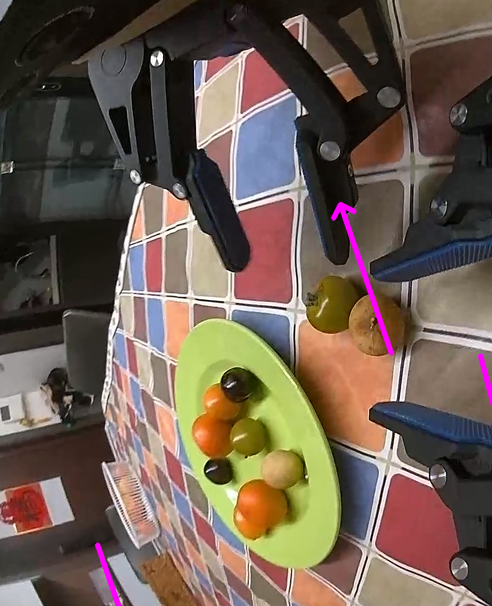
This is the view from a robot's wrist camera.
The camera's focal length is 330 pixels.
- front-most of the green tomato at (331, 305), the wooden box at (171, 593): the green tomato
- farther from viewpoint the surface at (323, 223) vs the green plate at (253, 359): the green plate at (253, 359)
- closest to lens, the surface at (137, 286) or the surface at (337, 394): the surface at (337, 394)
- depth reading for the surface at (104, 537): 166 centimeters
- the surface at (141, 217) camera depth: 44 centimeters
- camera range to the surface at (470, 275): 11 centimeters
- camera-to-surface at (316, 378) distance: 19 centimeters
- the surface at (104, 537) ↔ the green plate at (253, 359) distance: 235 centimeters
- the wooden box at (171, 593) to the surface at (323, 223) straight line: 97 centimeters
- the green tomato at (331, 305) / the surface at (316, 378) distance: 6 centimeters
